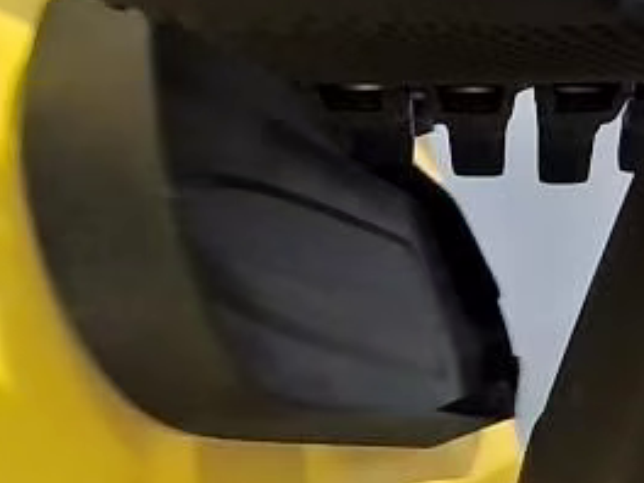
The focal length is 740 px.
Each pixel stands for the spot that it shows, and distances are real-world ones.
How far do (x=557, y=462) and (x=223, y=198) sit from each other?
0.147 m

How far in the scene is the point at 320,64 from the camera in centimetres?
8.5

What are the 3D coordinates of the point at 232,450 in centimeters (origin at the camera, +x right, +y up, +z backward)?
(-2.2, -5.5, -21.2)

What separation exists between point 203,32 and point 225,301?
126 mm

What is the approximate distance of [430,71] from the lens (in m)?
0.083

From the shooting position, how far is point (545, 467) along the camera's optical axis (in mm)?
73

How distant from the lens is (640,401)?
0.061m

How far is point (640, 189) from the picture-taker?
0.064 m

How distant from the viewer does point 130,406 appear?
0.188m

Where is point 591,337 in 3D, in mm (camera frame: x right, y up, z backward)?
(26, -9, -68)

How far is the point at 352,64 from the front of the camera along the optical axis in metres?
0.084

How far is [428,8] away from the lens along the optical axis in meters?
0.062

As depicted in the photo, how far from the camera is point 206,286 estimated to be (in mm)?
185

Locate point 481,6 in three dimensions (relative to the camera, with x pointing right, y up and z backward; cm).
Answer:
(1.3, 1.9, -6.0)

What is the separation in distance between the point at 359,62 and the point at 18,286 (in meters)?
0.114

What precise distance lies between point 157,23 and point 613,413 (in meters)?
0.155
